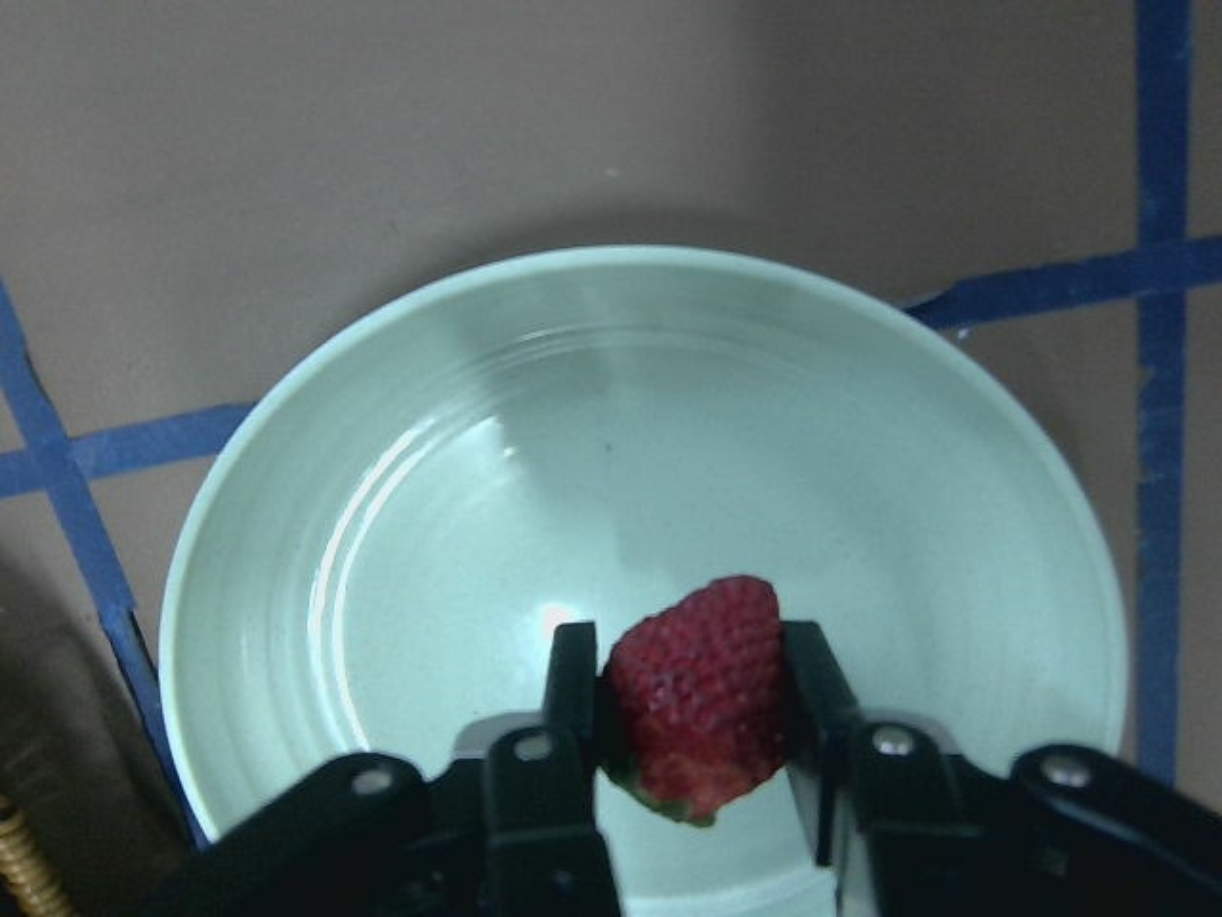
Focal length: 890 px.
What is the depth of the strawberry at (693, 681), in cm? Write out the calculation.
Actual span ≈ 3.6 cm
Edge pixels: (693, 593), (693, 822)
Apparent span = 822 - 593 = 229 px
Depth = focal length × actual span / apparent span = 890 × 3.6 / 229 = 14.0 cm
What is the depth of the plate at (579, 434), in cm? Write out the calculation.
Actual span ≈ 17.1 cm
Edge pixels: (175, 560), (1077, 486)
Apparent span = √((1077 - 175)² + (560 - 486)²) = 905 px
Depth = focal length × actual span / apparent span = 890 × 17.1 / 905 = 16.8 cm
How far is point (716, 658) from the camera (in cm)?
13.8
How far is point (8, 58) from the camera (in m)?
0.169
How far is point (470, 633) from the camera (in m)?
0.202
